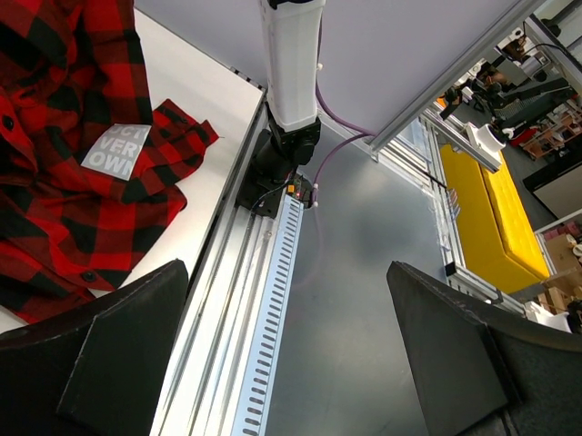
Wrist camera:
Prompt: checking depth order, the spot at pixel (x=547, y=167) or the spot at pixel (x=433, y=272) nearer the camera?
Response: The spot at pixel (x=433, y=272).

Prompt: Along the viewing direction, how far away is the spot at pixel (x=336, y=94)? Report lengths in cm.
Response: 83.0 centimetres.

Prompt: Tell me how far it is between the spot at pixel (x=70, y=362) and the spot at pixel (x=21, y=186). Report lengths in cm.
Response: 35.4 centimetres.

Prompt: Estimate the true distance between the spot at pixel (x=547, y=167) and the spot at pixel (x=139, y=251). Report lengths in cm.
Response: 513.3 centimetres.

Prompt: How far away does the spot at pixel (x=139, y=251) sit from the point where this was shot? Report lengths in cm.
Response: 40.6 centimetres.

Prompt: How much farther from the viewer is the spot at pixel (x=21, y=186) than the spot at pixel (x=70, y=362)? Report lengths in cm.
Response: 27.0 centimetres.

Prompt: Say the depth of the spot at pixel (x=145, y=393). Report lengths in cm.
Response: 10.7 centimetres.

